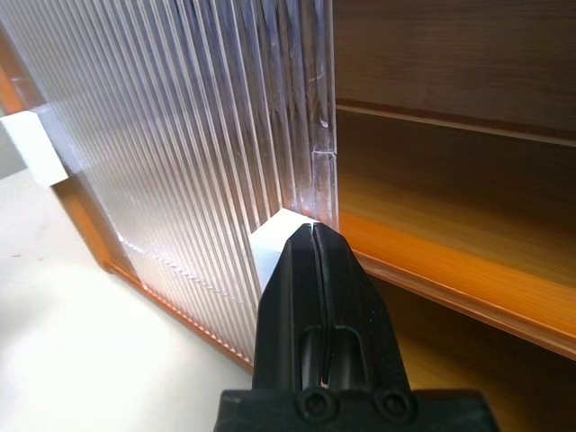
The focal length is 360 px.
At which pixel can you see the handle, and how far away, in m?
(271, 247), 0.119 m

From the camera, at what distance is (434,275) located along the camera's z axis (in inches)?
11.17

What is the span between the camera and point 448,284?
0.911 ft

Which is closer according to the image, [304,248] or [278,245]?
[304,248]

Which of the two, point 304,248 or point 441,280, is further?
point 441,280

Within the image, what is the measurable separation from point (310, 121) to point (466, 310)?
235 millimetres

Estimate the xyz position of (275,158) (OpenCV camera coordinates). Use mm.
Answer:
(-3, -19, 123)

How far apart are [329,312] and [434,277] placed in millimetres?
242

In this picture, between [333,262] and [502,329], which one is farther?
[502,329]

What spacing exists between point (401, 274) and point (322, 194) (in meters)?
0.200

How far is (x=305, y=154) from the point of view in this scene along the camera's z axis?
113mm

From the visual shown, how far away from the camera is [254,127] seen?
123 mm

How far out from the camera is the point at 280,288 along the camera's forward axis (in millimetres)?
79

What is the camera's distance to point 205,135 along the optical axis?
0.501 ft

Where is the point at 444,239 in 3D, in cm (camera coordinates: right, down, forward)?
(13.7, 2.1, 30.1)

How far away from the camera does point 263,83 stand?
4.47 inches

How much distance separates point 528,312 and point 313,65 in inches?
9.81

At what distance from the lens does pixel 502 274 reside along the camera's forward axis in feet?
0.884
